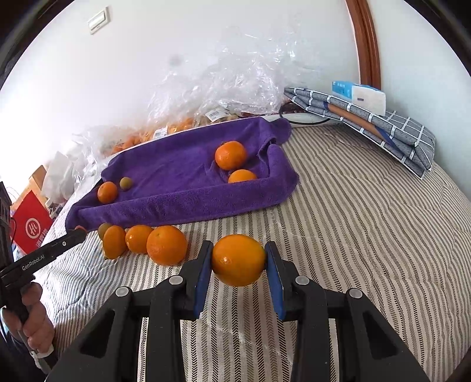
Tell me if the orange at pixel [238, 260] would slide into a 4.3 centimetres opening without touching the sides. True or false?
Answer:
true
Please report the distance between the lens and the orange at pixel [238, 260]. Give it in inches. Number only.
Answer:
4
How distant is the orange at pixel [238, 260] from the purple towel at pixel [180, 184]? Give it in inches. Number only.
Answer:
7
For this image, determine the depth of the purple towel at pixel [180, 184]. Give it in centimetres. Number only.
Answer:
25
